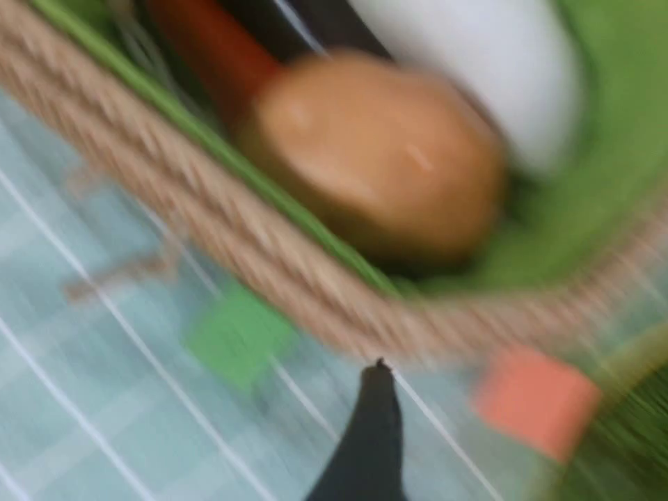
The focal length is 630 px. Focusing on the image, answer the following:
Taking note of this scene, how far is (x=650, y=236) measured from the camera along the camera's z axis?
0.177 metres

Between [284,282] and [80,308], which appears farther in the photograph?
[80,308]

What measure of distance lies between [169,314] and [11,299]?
6.7 cm

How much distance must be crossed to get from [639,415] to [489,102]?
0.556 ft

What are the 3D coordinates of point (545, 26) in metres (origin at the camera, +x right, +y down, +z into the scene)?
(0.071, -0.075, 0.217)

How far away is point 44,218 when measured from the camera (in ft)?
0.908

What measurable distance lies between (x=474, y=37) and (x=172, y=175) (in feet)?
0.373

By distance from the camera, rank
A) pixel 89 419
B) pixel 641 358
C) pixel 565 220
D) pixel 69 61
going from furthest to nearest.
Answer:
pixel 641 358
pixel 89 419
pixel 565 220
pixel 69 61

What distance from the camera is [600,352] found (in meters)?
0.296

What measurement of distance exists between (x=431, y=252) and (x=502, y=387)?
76 mm

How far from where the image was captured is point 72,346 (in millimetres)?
272

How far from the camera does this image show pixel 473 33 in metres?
0.214

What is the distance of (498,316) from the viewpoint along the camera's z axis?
0.571 ft

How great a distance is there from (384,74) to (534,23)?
2.05 inches

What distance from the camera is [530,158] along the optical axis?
227 millimetres

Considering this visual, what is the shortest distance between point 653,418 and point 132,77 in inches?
10.51

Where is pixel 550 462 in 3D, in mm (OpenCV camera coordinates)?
(99, 97, 288)

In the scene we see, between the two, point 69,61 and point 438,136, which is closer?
point 69,61

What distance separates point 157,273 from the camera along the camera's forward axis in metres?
0.279

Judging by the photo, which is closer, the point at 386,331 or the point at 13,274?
the point at 386,331

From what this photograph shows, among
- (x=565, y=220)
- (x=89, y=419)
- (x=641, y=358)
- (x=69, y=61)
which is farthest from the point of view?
(x=641, y=358)

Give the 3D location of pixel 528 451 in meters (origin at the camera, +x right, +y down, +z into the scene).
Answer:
(0.090, 0.093, 0.292)

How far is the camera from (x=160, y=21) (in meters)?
0.251
